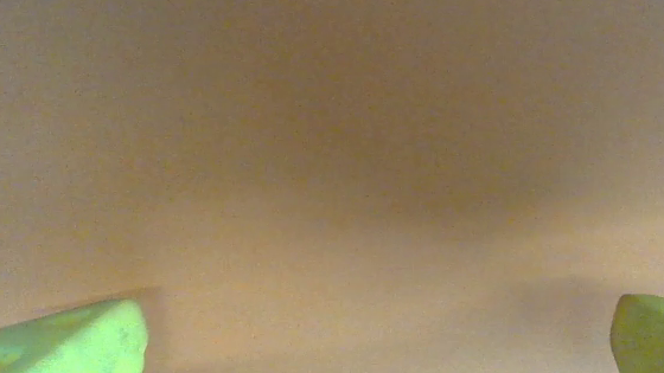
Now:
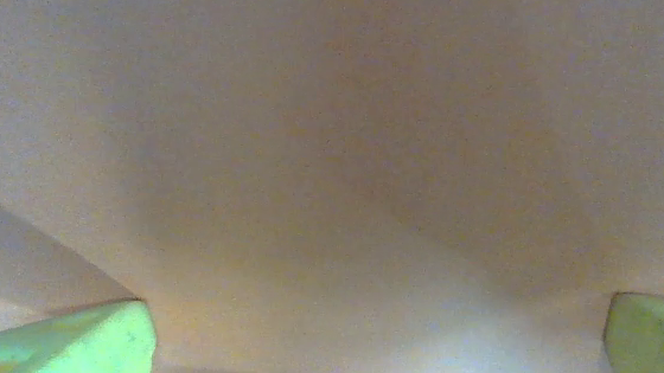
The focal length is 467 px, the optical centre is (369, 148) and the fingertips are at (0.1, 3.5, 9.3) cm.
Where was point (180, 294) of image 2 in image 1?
[171, 285]
